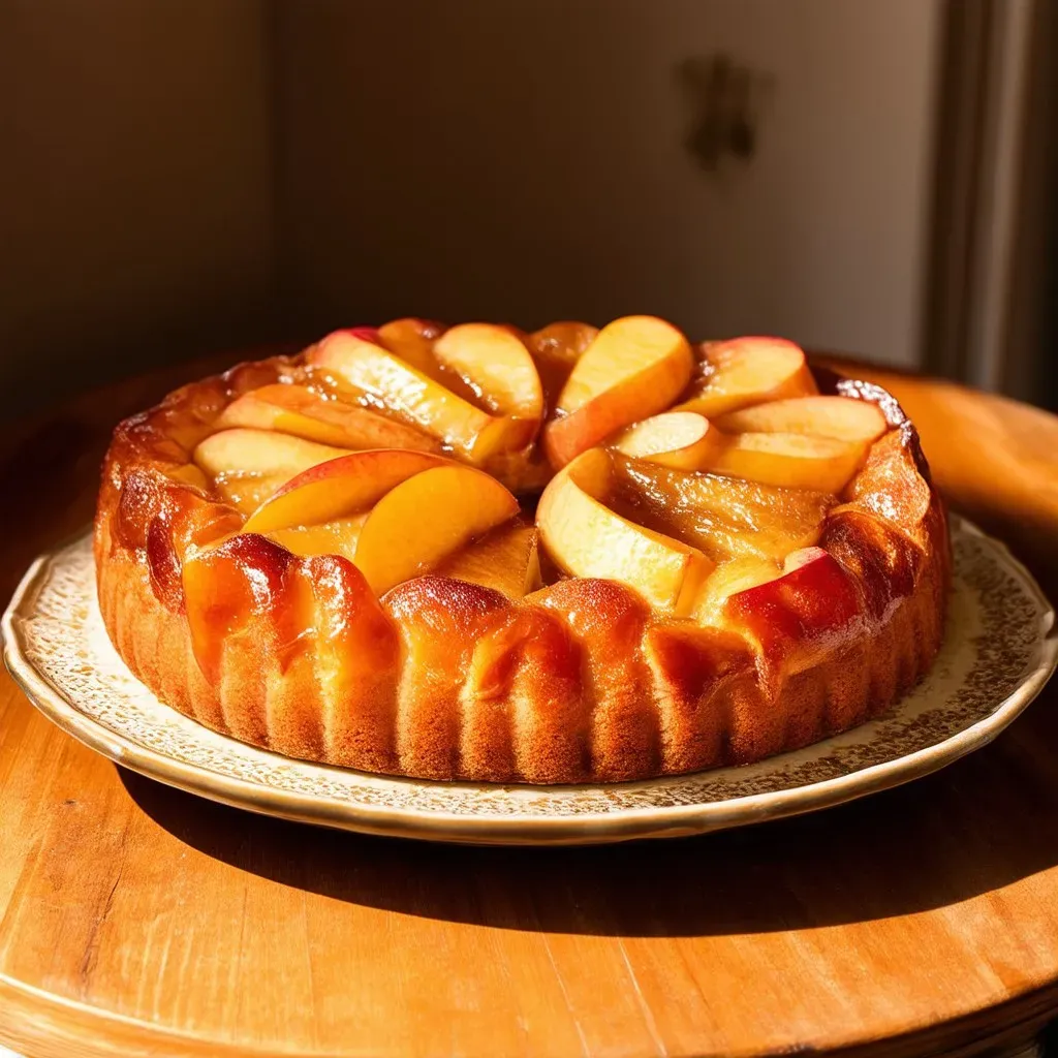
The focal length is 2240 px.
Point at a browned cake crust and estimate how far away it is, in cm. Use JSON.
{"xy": [508, 650], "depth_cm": 57.8}
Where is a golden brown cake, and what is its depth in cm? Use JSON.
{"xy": [527, 552], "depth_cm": 62.2}
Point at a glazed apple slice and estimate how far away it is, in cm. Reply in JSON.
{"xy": [417, 397], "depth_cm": 70.2}
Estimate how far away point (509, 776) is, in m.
0.578
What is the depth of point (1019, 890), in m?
0.557
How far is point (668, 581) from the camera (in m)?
0.598
